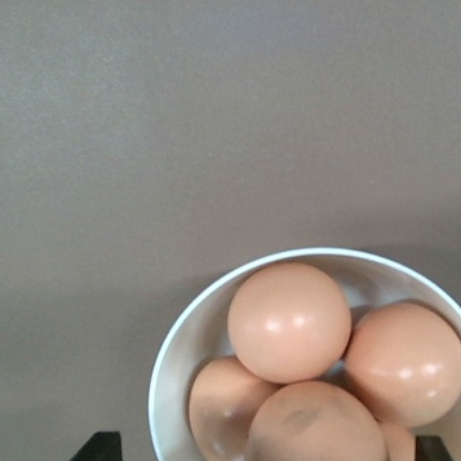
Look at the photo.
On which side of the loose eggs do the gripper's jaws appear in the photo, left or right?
Left.
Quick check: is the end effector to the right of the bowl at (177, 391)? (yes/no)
Yes.
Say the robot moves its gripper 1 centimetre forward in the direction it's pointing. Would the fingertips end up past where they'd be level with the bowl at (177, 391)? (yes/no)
No.
